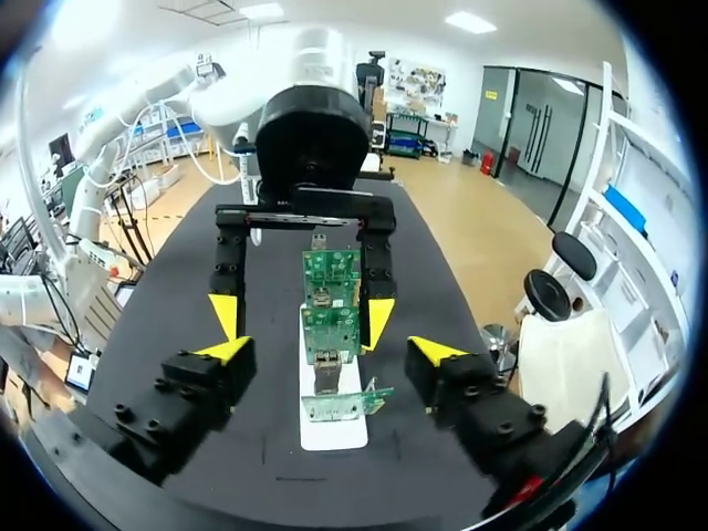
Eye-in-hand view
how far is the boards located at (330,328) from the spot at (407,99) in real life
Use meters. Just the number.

4.36

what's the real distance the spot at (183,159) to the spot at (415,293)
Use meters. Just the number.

4.90

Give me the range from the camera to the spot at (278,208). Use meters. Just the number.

0.17

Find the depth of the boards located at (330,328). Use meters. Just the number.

0.22

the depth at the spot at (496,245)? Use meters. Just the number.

1.88

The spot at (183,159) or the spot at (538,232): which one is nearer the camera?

spot at (538,232)

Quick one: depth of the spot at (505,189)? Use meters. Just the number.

3.08

